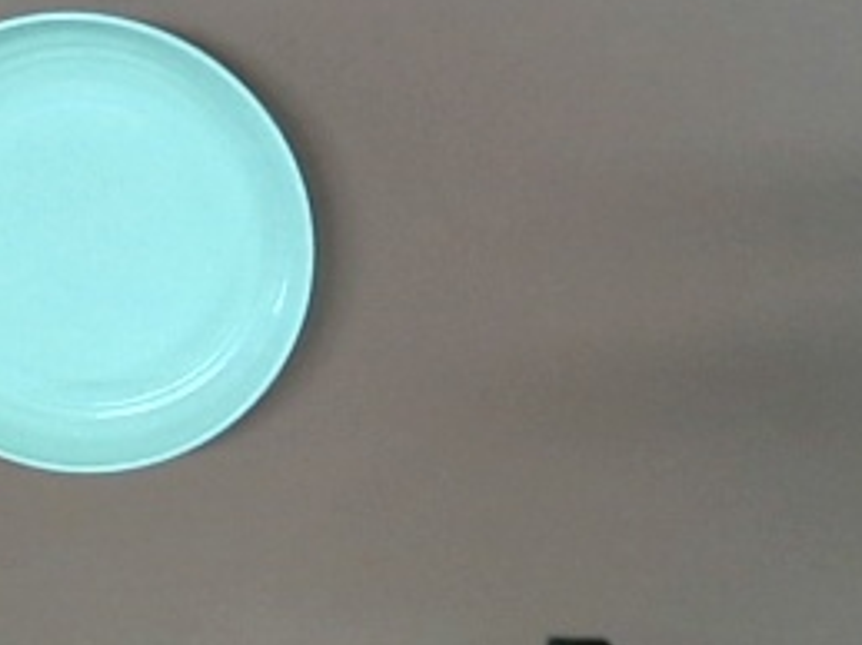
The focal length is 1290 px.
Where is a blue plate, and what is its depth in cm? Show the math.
Pixel: (74, 207)
Edge pixels: (76, 14), (76, 470)
Size in pixels = 470 - 14 = 456 px
True size ~ 19.8 cm
Distance = focal length * true size / size in pixels = 1290 * 19.8 / 456 = 56.0 cm
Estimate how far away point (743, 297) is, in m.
0.559
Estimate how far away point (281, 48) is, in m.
0.544
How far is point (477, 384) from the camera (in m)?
0.572
